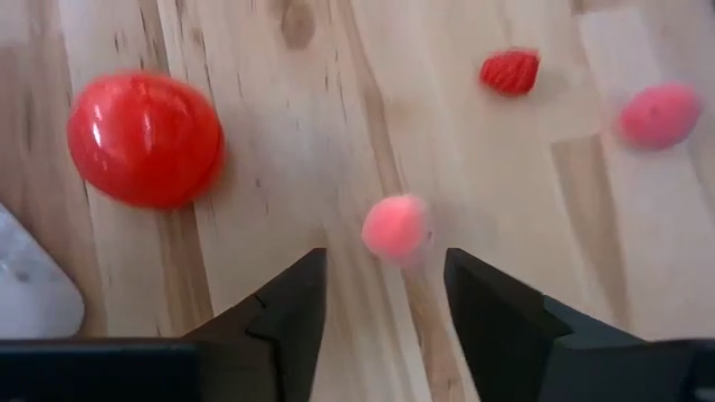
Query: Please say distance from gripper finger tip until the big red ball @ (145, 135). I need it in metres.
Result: About 0.101 metres from the big red ball @ (145, 135).
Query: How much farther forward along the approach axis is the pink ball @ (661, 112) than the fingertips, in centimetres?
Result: The pink ball @ (661, 112) is 8.7 centimetres ahead.
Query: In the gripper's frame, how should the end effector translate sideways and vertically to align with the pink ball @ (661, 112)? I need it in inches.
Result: The sideways and vertical offset from the gripper's axis to the pink ball @ (661, 112) is 5.5 inches right and 1.5 inches up.
